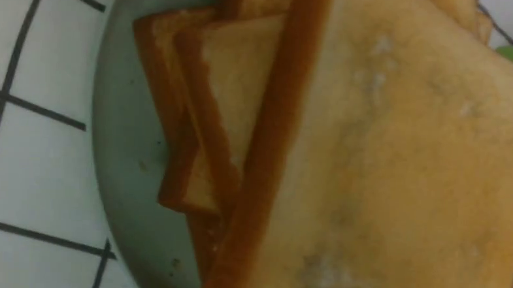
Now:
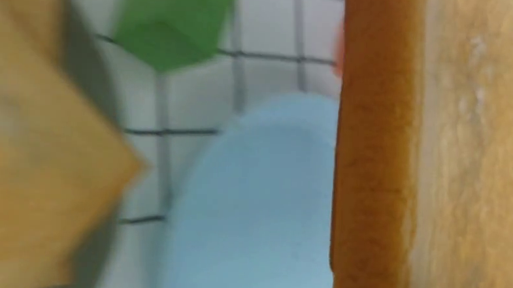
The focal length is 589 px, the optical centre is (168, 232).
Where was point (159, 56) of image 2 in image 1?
out of view
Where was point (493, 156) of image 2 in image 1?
out of view
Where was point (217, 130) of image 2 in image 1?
out of view
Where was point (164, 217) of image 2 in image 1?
hidden
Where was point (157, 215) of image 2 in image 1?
hidden
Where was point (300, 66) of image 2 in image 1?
out of view
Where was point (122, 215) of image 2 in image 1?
hidden
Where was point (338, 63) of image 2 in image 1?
out of view
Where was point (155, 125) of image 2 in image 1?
hidden
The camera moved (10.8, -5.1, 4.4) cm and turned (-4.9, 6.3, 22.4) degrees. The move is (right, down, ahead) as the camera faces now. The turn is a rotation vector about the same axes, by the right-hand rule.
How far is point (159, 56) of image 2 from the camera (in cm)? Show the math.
Same point in image 1: out of view, so can't triangulate
Depth by eye ≈ 25.7 cm
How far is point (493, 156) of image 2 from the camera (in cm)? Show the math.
Same point in image 1: out of view, so can't triangulate
Depth by eye ≈ 13.1 cm
